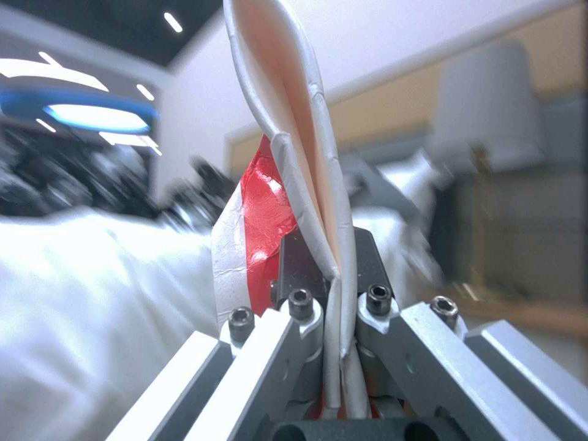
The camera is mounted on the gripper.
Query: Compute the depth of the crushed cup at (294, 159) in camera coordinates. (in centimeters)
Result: That's 11.6 centimeters.
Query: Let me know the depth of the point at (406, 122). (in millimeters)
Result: It's roughly 1256 millimeters from the lens.
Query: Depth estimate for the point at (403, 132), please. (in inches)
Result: Its depth is about 49.8 inches.
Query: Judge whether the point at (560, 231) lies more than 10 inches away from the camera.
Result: yes
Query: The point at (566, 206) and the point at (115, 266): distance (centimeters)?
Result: Best guess: 112.9 centimeters.
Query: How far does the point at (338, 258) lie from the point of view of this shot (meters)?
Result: It's about 0.109 meters away.
